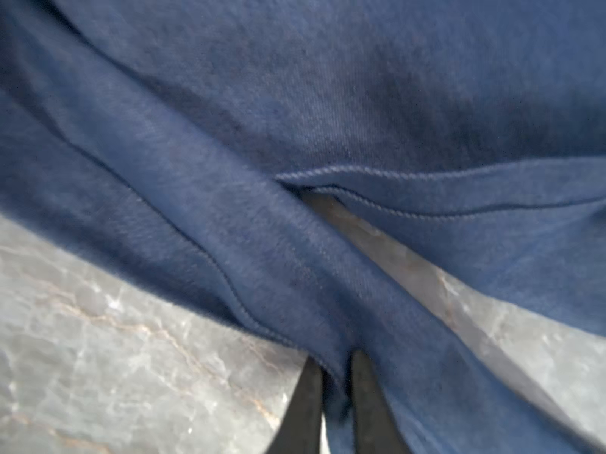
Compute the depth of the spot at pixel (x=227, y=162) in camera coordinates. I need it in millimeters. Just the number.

85

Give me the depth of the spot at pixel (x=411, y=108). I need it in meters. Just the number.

0.083

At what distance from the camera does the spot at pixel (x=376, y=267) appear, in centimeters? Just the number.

9.3

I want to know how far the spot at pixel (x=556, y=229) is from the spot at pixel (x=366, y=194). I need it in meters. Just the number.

0.072

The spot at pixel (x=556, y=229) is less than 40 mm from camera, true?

No

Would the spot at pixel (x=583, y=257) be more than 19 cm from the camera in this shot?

No

